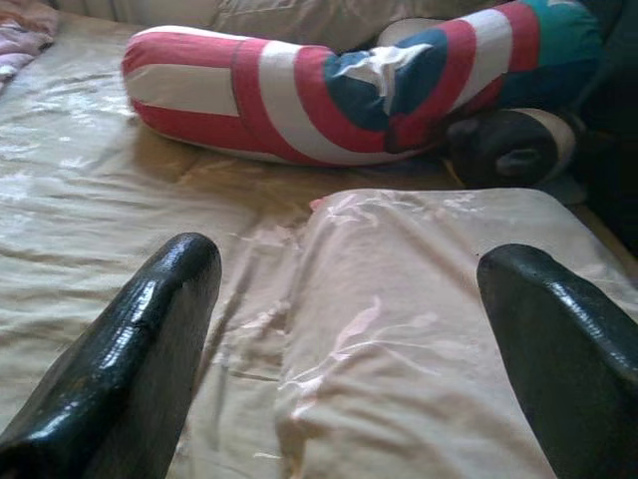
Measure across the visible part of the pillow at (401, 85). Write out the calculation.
Real size ≈ 82.4 cm
Endpoints: (132, 105), (594, 71)
Size in pixels = √((594 - 132)² + (105 - 71)²) = 463 px
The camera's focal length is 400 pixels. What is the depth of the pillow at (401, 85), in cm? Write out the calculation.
Depth = focal length × real size / size in pixels = 400 × 82.4 / 463 = 71.2 cm
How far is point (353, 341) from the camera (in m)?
0.373
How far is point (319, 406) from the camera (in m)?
0.333
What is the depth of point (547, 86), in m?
0.678
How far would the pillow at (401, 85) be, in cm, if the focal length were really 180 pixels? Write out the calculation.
Depth = focal length × real size / size in pixels = 180 × 82.4 / 463 = 32.0 cm
